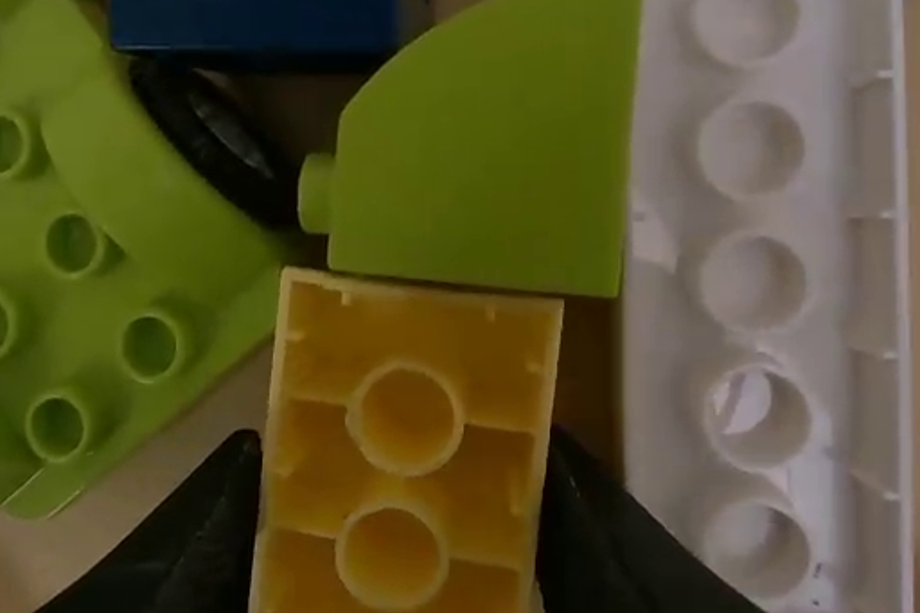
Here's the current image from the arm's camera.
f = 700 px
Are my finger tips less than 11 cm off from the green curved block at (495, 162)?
Yes.
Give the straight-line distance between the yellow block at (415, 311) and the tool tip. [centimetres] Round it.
Roughly 3 cm.
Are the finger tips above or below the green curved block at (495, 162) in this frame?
Below.
